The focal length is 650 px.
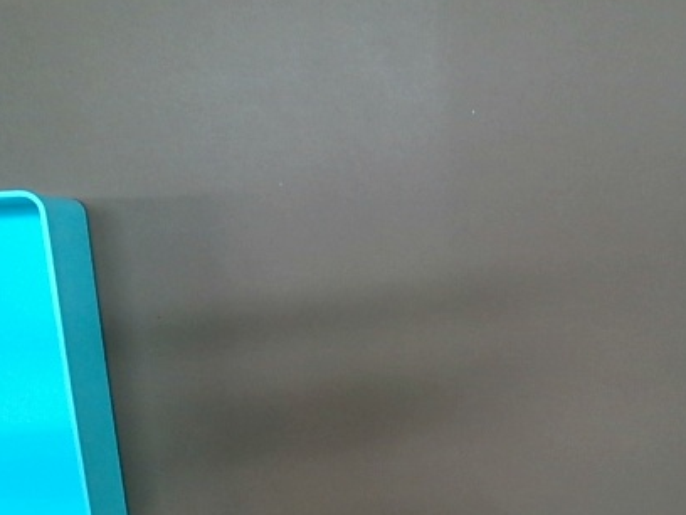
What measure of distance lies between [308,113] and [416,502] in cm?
35.8

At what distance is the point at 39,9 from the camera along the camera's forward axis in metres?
0.53

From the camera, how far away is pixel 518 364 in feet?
1.87

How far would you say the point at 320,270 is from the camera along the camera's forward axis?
21.86 inches

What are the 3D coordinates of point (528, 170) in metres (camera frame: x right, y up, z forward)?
(0.156, 0.072, 0.548)

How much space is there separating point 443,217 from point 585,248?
129 millimetres

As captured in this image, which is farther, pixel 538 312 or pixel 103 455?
pixel 538 312

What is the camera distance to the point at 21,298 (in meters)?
0.55

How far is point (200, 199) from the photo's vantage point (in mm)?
546

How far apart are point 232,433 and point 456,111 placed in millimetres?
335

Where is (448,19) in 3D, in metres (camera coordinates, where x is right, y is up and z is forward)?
(0.084, 0.187, 0.532)

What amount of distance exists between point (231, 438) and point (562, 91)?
1.342 ft

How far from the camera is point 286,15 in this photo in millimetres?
529

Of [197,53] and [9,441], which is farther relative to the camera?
[9,441]

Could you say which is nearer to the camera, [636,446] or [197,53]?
[197,53]

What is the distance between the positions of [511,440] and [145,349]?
33.6cm

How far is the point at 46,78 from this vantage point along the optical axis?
53.1cm

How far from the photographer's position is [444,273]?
55.8cm

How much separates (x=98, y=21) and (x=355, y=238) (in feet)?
0.85

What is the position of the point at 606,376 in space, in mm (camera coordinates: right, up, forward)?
(240, -108, 574)

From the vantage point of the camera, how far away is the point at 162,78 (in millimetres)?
533
